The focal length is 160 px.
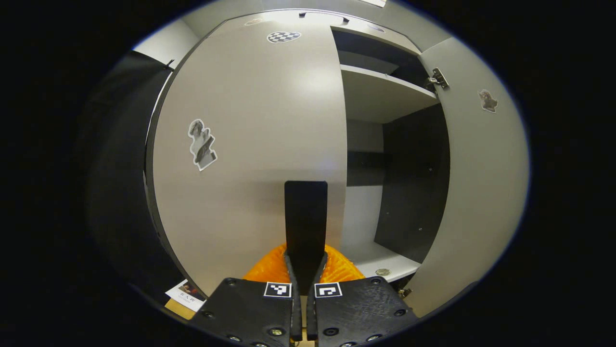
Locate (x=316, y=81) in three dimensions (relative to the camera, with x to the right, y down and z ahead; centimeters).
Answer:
(1.3, -13.1, 15.4)

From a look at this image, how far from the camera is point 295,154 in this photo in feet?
0.514

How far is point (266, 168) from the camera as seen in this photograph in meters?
0.153

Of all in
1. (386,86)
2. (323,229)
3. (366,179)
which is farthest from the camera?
(366,179)

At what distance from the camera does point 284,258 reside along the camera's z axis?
10.6cm

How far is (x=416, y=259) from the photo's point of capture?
23.6cm

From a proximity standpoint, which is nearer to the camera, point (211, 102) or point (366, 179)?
point (211, 102)

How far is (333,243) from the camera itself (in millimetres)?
170

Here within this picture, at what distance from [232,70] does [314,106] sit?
4.91 inches

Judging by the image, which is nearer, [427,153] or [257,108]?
[257,108]

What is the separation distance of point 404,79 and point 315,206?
0.406m

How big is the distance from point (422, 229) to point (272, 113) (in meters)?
0.368

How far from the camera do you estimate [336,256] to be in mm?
108

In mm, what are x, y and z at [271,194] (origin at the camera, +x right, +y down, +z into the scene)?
(-35, 21, 156)

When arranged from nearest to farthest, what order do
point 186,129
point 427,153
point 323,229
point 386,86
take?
1. point 323,229
2. point 186,129
3. point 386,86
4. point 427,153

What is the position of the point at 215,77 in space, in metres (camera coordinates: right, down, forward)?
(-0.116, -0.144, 0.133)

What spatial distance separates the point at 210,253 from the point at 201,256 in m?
0.020

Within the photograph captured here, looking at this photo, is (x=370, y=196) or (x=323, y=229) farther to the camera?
(x=370, y=196)

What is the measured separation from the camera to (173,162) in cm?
13.4

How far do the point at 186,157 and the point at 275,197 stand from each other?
11.9 centimetres

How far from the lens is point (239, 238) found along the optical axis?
0.153 metres

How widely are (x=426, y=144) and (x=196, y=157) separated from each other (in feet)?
1.302

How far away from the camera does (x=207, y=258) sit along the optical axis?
0.484ft
